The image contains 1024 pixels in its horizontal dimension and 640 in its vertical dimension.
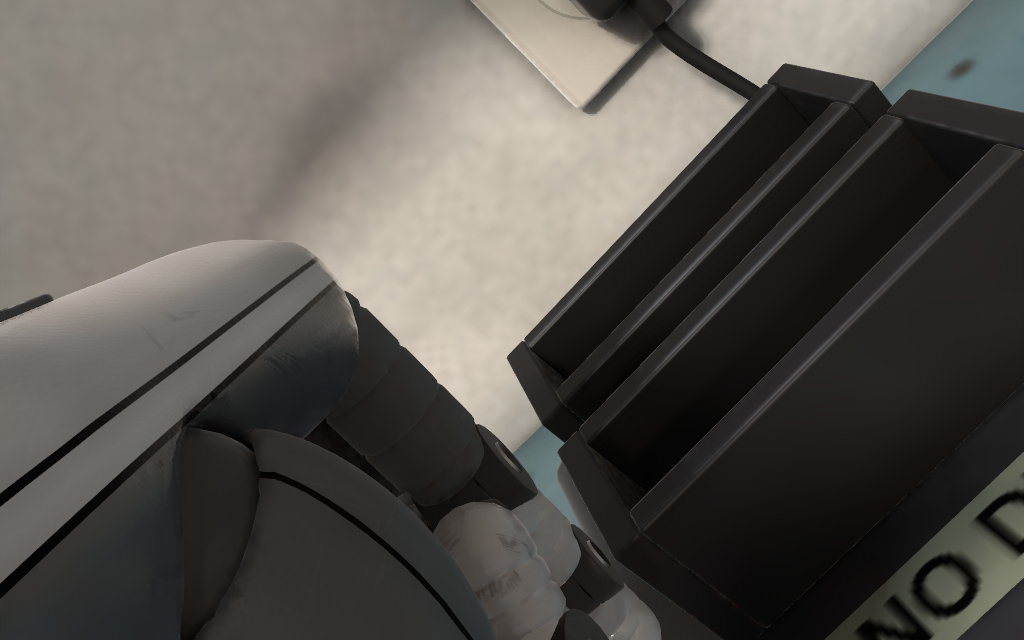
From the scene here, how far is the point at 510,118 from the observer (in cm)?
35.1

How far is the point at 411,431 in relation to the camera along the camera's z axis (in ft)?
0.464

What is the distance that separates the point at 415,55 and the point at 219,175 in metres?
0.086

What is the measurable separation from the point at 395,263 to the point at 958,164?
0.218 metres

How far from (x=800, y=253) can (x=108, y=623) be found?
18.3 centimetres

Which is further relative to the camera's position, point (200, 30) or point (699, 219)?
point (200, 30)

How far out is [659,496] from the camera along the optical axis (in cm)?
18.9

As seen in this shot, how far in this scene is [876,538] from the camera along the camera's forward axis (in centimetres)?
19.9

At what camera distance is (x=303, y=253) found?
13.1 cm

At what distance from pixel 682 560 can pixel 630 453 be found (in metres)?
0.038

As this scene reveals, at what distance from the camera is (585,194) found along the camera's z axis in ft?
1.210

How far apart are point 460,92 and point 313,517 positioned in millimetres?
280

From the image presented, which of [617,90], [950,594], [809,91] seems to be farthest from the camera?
[617,90]

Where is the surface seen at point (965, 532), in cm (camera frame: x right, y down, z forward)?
(9.2, 4.3, 18.4)

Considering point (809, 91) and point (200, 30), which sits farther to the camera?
point (200, 30)

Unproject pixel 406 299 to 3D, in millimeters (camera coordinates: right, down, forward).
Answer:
(-43, -8, 372)

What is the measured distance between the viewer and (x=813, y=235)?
214 mm

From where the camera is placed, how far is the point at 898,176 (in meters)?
0.214

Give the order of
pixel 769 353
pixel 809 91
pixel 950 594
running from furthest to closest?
pixel 809 91 → pixel 769 353 → pixel 950 594

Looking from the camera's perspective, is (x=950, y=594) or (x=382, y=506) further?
(x=950, y=594)

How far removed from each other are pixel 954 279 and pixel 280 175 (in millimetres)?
244

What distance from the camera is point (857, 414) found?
188 millimetres

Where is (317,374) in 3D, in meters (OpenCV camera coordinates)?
(-0.024, 0.007, 0.113)
